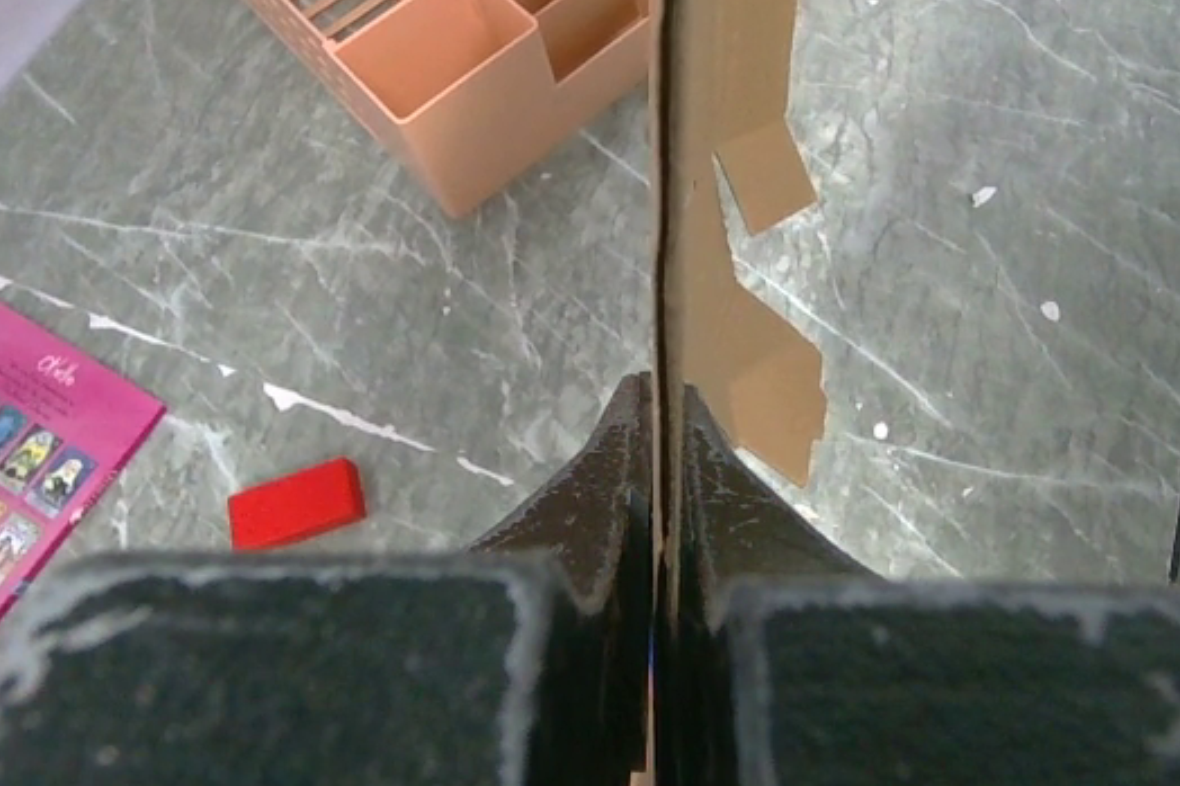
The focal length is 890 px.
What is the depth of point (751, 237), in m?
0.46
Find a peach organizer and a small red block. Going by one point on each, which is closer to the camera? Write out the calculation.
Peach organizer: at (478, 23), depth: about 47.2 cm
Small red block: at (318, 501), depth: about 40.5 cm
Compare the depths: 40.5 < 47.2
Closer to the camera: small red block
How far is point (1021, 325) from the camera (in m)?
0.43
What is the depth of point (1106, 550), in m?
0.38
